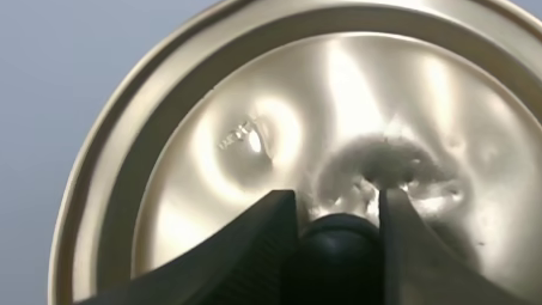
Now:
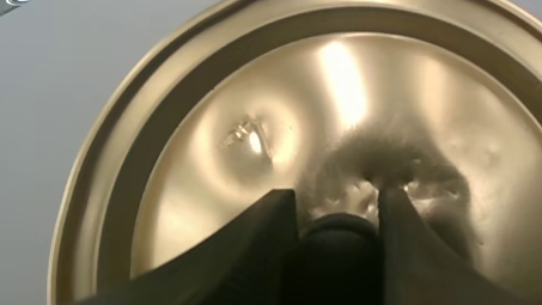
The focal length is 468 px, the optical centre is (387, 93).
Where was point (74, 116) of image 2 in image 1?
out of view
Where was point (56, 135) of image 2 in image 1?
out of view
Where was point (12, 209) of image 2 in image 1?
out of view
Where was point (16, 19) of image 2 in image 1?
out of view
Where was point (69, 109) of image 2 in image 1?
out of view
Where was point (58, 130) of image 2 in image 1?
out of view
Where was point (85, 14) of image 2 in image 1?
out of view
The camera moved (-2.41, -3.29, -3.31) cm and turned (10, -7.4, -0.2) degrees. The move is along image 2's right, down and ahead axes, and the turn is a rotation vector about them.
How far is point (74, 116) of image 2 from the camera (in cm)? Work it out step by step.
Same point in image 1: out of view, so can't triangulate
Depth ≈ 36.5 cm
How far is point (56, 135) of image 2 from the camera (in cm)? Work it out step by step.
Same point in image 1: out of view, so can't triangulate
Depth ≈ 36.6 cm
